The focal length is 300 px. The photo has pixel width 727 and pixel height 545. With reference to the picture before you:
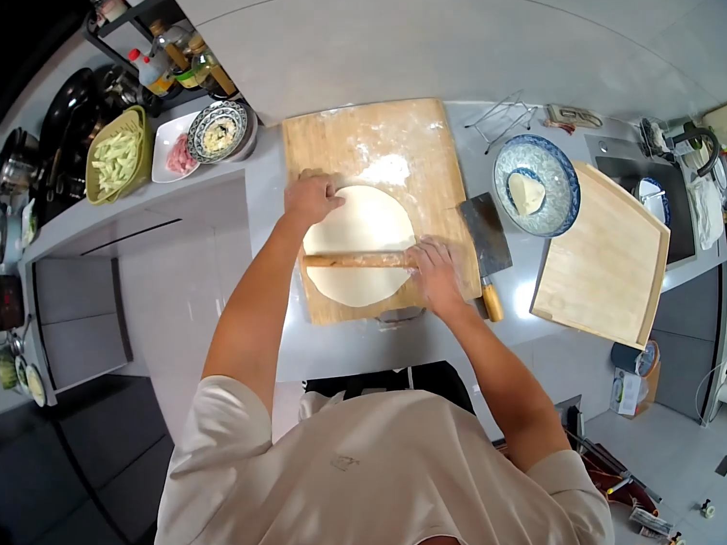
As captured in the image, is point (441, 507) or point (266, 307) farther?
point (266, 307)

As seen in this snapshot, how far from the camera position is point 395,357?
2.073ft

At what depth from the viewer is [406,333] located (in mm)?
620

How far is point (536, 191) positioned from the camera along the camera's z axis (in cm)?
54.8

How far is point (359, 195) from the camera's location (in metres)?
0.582

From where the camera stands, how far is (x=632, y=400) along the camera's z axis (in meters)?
1.158

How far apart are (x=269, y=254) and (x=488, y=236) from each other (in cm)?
43.9

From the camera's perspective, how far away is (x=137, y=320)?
4.404ft

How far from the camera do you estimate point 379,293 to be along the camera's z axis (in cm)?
58.3

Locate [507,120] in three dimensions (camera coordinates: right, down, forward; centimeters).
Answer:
(36.2, -38.6, 61.6)

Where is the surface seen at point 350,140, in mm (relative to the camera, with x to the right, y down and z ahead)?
(-28, -279, 581)

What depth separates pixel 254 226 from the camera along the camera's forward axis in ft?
1.998

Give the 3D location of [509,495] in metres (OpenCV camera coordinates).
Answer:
(0.142, 0.222, 0.204)

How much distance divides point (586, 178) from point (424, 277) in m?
0.533

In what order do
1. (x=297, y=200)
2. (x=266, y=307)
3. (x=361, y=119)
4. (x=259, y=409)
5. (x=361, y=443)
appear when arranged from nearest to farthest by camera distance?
(x=259, y=409)
(x=361, y=443)
(x=266, y=307)
(x=297, y=200)
(x=361, y=119)

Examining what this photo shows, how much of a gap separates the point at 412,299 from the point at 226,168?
0.506 metres

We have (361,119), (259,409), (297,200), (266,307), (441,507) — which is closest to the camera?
(441,507)

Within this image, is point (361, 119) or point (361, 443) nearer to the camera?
point (361, 443)

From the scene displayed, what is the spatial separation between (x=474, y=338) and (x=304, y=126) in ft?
1.792

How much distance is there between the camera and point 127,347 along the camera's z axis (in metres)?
1.272

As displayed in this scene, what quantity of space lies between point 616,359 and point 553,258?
1437 millimetres

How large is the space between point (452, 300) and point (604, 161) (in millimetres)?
814
